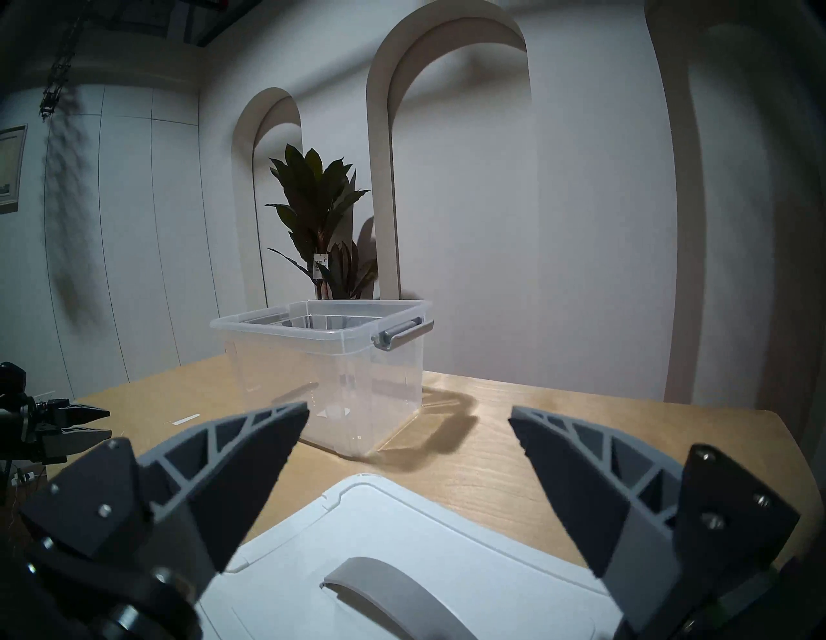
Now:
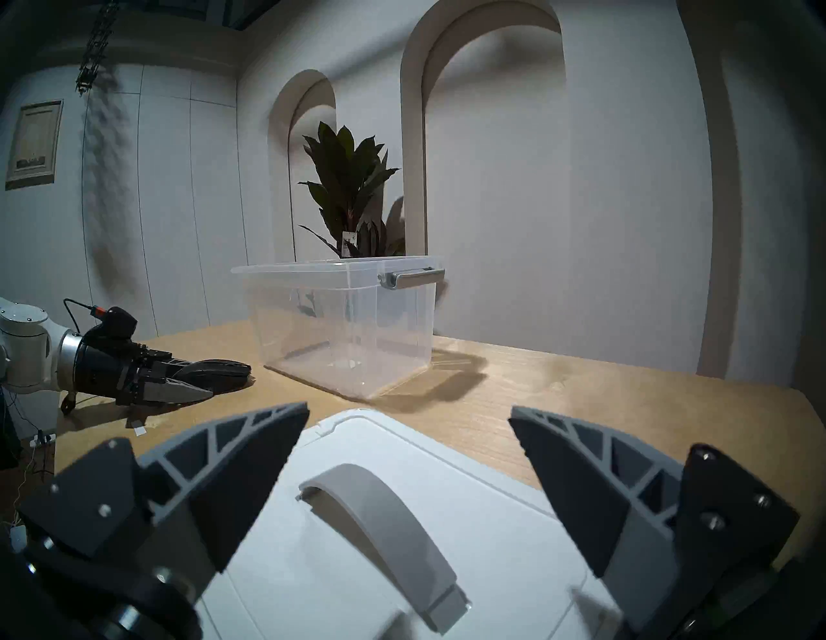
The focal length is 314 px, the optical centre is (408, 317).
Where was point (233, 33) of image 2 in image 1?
[194, 50]
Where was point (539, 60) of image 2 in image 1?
[504, 78]
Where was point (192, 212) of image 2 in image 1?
[155, 235]
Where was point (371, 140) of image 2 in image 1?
[339, 162]
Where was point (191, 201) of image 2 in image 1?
[154, 224]
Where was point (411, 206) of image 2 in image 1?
[382, 227]
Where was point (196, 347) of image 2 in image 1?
[169, 394]
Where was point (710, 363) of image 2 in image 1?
[680, 366]
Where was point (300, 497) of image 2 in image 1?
[323, 585]
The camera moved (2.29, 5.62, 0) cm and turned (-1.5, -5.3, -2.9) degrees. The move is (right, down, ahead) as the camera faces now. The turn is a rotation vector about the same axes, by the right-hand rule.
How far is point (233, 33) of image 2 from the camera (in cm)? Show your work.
Match in image 1: (194, 50)
Lens distortion: too large to triangulate
Depth ≈ 214.9 cm
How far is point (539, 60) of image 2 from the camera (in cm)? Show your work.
Match in image 1: (504, 78)
Lens distortion: too large to triangulate
Depth ≈ 125.0 cm
